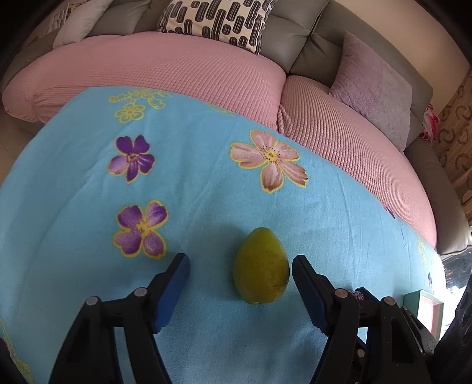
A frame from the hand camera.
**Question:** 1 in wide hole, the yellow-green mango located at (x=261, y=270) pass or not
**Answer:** no

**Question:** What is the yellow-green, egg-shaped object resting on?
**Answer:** On the blue flowered cloth.

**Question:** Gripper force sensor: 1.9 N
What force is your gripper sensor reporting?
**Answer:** My gripper force sensor reads 1.9 N.

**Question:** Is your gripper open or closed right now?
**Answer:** It is open.

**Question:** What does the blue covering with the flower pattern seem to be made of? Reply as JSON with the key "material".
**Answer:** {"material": "fabric"}

